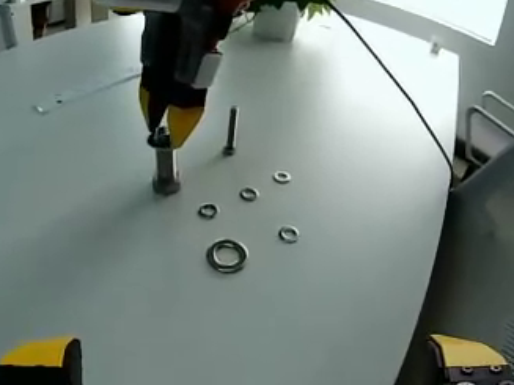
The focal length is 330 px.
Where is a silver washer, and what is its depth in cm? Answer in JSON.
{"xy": [219, 245], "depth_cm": 28.9}
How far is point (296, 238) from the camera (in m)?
0.31
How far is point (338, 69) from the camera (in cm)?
75.7
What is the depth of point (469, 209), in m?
0.35
